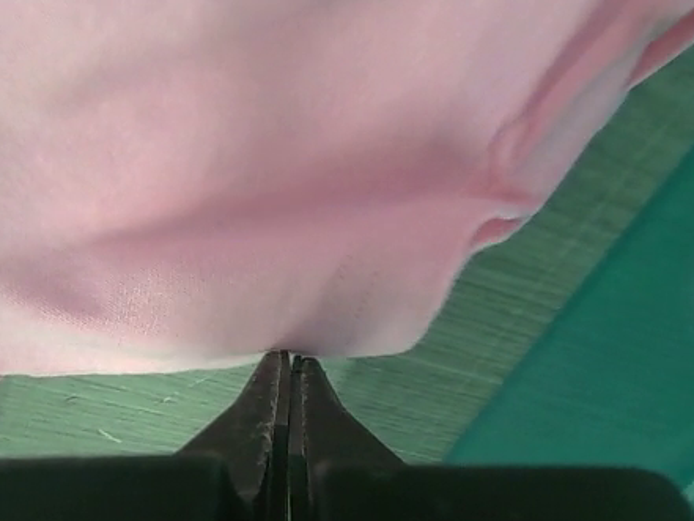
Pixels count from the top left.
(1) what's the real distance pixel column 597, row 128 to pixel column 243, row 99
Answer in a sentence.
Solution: Measured in 3D, the distance from pixel column 597, row 128 to pixel column 243, row 99 is 0.088 m.
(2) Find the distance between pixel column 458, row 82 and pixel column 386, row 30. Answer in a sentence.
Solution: Pixel column 458, row 82 and pixel column 386, row 30 are 0.021 m apart.
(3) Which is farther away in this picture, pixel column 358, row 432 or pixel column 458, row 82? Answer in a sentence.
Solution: Of pixel column 358, row 432 and pixel column 458, row 82, the one sitting further away is pixel column 458, row 82.
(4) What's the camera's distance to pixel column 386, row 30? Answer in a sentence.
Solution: The z-distance from the camera to pixel column 386, row 30 is 0.141 m.
